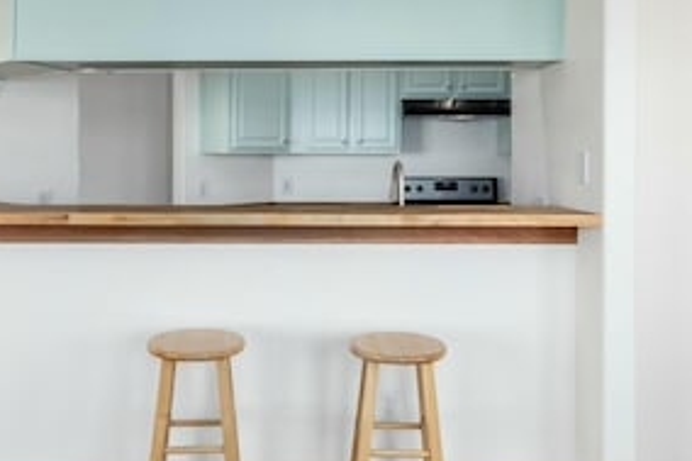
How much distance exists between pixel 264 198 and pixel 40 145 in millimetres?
1725

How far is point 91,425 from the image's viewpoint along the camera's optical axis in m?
2.67

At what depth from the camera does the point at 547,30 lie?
2.62 meters

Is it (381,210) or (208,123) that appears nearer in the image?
(381,210)

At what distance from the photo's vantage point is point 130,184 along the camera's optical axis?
5.08 metres

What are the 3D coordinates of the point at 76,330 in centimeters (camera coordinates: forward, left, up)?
(264, 96, -35)

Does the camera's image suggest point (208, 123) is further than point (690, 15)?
Yes

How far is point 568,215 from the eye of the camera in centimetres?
243

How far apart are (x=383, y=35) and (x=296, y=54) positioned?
1.05 feet

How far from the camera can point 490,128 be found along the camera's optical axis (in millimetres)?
5001

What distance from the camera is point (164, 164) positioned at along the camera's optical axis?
5.21 metres

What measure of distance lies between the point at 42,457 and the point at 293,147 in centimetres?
244

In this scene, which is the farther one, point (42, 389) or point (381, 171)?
point (381, 171)

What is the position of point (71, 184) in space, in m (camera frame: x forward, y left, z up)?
(3.70, 1.40, 0.24)

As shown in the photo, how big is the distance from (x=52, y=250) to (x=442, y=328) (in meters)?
1.40

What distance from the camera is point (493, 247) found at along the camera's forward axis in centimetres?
265

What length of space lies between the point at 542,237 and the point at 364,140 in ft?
7.42

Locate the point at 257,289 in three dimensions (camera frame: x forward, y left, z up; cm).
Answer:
(264, 32, -20)

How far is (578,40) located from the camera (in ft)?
8.30

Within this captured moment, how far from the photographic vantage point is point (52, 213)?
240cm

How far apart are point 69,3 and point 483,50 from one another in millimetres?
1491
